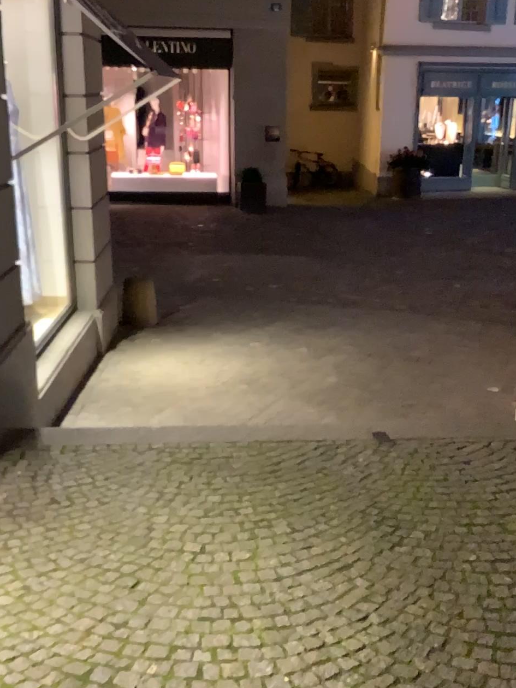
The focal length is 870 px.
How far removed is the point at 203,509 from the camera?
319cm

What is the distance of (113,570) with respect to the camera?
269 cm

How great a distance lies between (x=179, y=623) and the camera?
239 cm

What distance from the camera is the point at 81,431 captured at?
4008 millimetres

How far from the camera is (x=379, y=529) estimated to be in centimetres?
303

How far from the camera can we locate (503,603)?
2.51 meters

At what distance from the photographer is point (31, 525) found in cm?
301

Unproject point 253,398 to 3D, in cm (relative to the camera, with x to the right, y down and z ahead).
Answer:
(-2, 28, 448)

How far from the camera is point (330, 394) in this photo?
4569 millimetres

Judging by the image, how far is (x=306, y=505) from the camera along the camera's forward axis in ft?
10.6

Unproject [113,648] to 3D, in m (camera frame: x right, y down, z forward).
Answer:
(-0.37, 0.79, 2.26)

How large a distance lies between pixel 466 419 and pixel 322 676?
7.56 feet

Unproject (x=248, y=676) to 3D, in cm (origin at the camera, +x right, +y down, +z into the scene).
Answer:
(-2, 83, 215)
